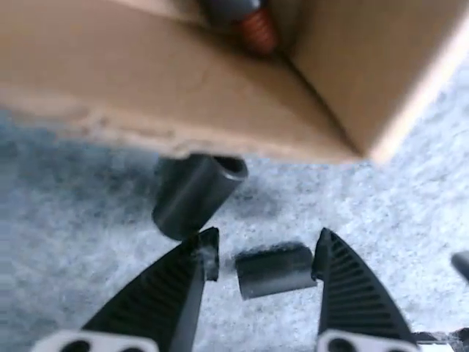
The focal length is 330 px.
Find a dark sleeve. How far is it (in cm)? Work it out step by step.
Position in the image: (275, 270)
Edge pixels: (271, 247), (280, 292)
Size in the image = √((280 − 271)² + (292 − 247)²) = 46 px
True size ≈ 1.9 cm
Depth = focal length × true size ÷ size in the image = 330 × 1.9 ÷ 46 = 13.6 cm
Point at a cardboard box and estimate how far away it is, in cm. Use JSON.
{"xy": [182, 81], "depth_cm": 6.1}
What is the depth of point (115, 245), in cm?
13.2
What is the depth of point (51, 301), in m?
0.150
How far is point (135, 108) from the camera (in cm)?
4.9
